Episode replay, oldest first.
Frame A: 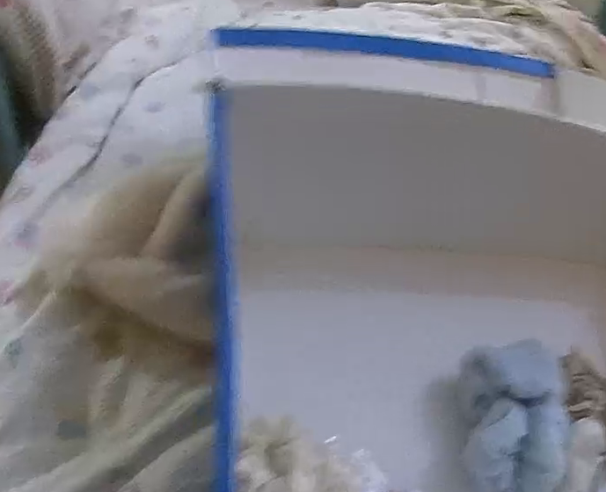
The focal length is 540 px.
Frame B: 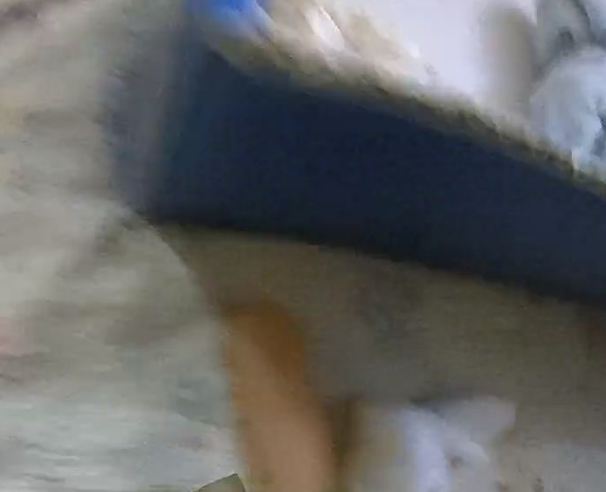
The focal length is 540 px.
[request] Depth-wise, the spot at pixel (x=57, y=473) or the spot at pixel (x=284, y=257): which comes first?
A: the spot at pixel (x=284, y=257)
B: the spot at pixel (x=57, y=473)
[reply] B
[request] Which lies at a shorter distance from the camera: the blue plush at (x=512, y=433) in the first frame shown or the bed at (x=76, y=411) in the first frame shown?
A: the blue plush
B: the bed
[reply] A
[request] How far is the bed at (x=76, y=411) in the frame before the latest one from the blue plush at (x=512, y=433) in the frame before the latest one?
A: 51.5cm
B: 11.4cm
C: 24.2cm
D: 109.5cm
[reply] C
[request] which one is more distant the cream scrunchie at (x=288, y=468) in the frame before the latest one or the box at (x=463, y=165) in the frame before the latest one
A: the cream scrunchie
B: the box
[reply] B
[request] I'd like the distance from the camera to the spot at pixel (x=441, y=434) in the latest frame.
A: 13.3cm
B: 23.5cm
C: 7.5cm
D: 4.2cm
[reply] A
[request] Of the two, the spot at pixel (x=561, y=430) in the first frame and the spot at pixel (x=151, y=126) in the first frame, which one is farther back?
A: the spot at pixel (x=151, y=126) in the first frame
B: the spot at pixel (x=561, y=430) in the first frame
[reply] A
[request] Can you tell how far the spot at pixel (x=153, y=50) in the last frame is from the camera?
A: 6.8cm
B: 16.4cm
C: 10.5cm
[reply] B
